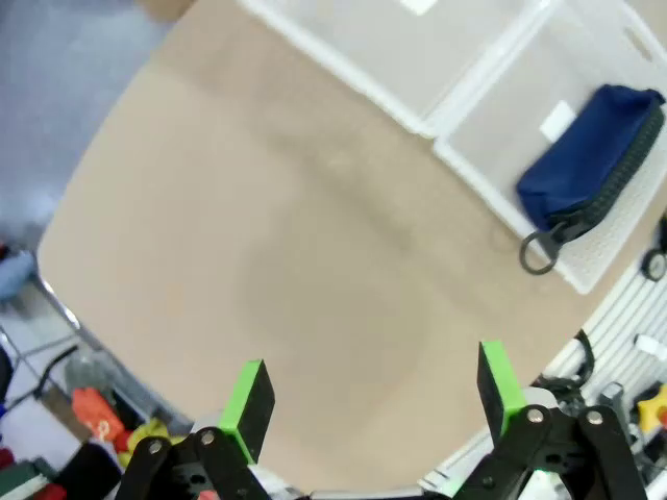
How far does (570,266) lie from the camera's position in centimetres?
34.7

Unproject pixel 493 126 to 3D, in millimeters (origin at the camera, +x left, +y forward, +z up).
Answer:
(-165, 354, 135)

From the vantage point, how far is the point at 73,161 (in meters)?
1.257

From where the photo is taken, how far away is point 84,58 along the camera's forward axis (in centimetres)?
116.8

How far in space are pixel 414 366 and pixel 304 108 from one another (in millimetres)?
304

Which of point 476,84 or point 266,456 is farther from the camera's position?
point 266,456

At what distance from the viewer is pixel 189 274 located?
0.397 m

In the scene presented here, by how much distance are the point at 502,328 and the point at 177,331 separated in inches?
14.89

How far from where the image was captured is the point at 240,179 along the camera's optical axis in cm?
37.5

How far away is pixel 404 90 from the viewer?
1.150ft

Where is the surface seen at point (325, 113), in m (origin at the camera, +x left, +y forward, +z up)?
(0.009, 0.359, 0.143)

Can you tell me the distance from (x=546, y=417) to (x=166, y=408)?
63.63 inches

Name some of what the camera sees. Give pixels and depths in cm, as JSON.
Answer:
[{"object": "pouch", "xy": [588, 155], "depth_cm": 31.1}]

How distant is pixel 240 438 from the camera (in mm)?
104

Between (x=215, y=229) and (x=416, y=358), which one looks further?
(x=416, y=358)

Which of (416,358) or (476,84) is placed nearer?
(476,84)

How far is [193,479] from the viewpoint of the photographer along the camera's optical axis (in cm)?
9.3

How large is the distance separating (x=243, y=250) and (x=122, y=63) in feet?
4.287
